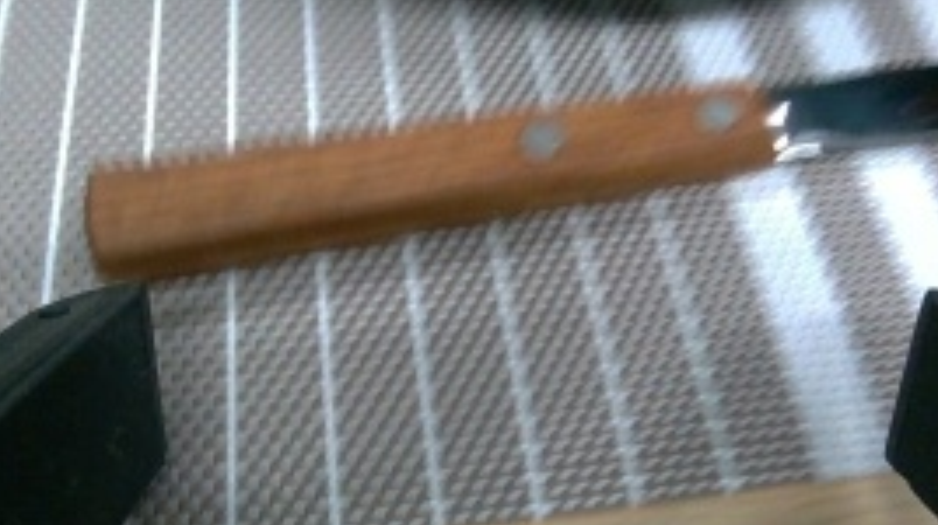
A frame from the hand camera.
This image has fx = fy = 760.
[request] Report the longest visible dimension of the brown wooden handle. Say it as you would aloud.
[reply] ninety-five millimetres
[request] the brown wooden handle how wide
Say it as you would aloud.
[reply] thirteen millimetres
